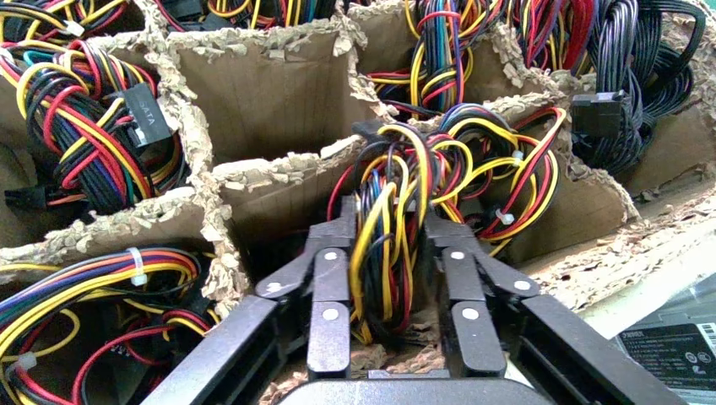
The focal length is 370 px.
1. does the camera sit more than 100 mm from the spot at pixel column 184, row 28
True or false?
True
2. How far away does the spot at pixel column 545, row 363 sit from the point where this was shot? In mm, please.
About 85 mm from the camera.
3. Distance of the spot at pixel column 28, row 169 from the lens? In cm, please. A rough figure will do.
18 cm or so.
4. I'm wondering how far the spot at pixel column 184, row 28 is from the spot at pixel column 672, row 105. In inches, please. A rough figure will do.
Estimated: 11 in.
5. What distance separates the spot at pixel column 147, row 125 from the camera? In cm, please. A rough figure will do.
Somewhere near 15 cm.
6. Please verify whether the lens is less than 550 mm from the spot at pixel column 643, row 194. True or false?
True
